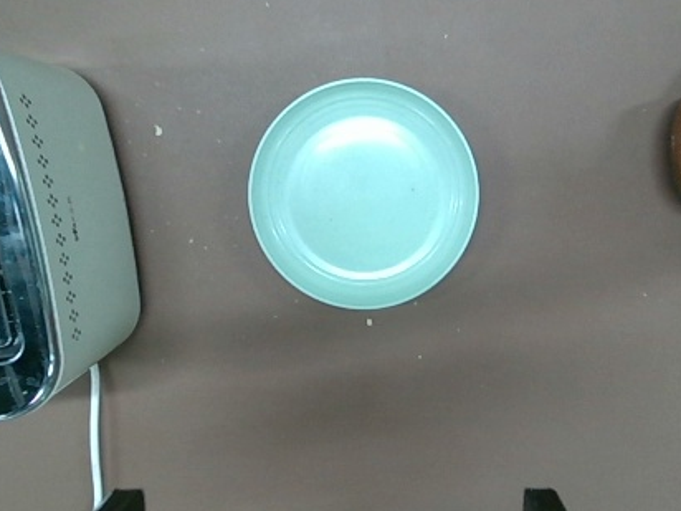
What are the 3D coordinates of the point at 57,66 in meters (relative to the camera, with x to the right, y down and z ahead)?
(-0.228, -0.152, 0.529)

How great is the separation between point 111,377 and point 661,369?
0.522 metres

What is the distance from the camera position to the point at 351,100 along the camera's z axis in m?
0.548

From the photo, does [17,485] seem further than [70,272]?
Yes

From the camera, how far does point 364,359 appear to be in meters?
0.601

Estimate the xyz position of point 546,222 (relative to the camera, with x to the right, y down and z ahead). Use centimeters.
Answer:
(18.9, -3.0, 57.6)

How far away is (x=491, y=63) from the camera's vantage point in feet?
1.823

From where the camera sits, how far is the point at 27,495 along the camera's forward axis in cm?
63.1

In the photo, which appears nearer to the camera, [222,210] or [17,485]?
[222,210]

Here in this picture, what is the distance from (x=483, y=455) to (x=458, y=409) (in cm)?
5.4

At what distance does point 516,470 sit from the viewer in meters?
0.614

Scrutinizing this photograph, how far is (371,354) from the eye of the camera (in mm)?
600

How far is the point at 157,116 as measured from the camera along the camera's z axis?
57.1 centimetres

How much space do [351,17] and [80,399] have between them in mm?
429

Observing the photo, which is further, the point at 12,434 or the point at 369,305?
the point at 12,434

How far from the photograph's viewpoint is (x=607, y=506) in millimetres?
617

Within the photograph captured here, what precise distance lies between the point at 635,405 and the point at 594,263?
148 mm

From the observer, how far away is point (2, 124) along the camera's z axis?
0.400 m

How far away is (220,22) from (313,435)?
1.263 ft

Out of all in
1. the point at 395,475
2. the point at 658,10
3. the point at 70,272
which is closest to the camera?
the point at 70,272

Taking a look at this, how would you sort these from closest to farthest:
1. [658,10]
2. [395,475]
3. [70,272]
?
1. [70,272]
2. [658,10]
3. [395,475]

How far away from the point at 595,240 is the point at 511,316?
10.4 cm

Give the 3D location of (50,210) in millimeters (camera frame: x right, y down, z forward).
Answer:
(-190, -29, 430)
